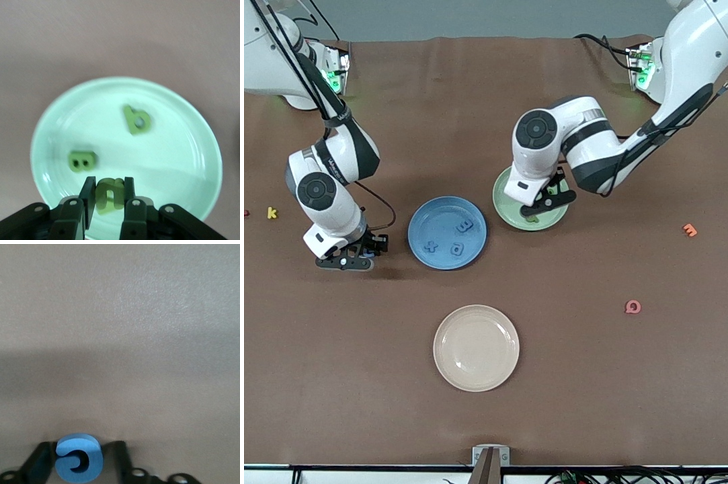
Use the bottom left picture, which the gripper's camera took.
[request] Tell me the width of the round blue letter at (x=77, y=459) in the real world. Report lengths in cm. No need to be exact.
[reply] ~3 centimeters.
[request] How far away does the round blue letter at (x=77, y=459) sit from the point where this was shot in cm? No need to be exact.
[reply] ~15 centimeters.
